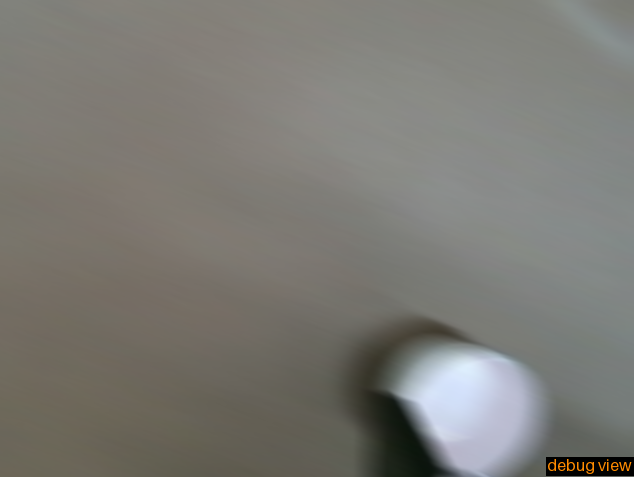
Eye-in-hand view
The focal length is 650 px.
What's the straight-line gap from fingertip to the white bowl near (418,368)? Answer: 0.406m
